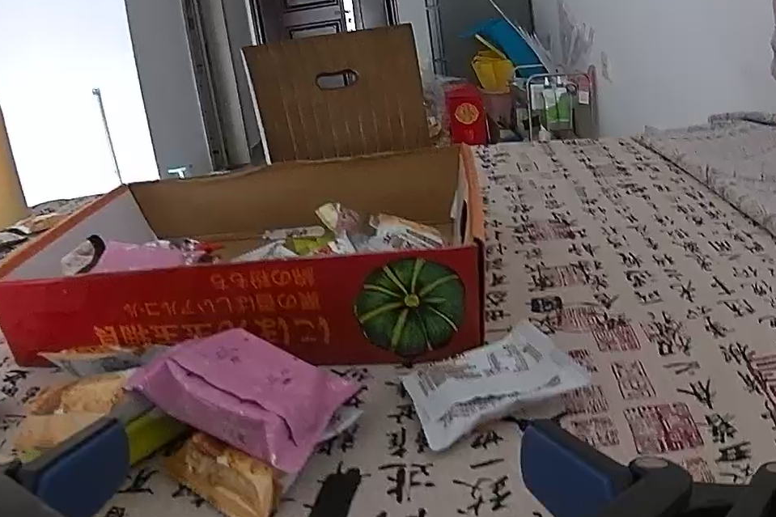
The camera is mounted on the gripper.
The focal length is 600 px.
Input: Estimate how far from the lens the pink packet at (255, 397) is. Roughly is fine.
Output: ~10 inches
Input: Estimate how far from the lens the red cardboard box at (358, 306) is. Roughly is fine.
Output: ~12 inches
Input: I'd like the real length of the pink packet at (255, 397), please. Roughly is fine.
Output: ~3 inches
